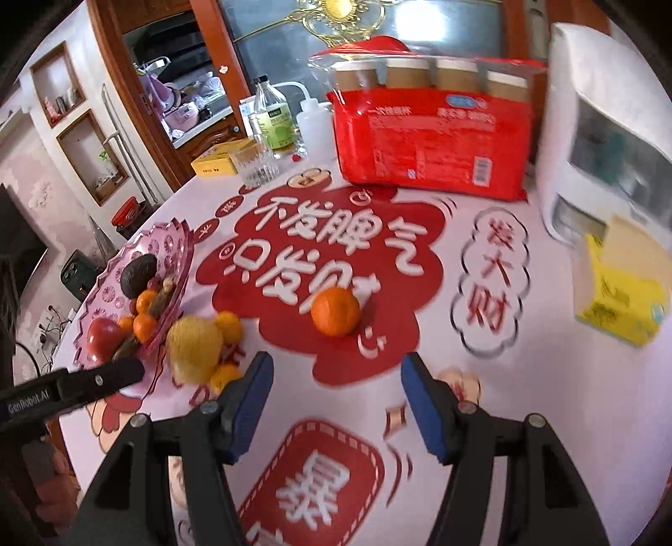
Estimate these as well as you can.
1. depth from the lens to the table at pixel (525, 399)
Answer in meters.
The depth is 0.168 m.
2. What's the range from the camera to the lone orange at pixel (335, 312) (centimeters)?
The depth is 21.9 cm.
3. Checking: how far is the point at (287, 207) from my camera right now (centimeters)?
It's 38.9 cm away.
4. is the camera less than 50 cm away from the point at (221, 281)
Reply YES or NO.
YES.
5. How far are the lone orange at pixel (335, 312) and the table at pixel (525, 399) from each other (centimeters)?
That's roughly 19.4 cm.
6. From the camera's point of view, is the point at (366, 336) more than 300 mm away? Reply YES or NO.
NO.
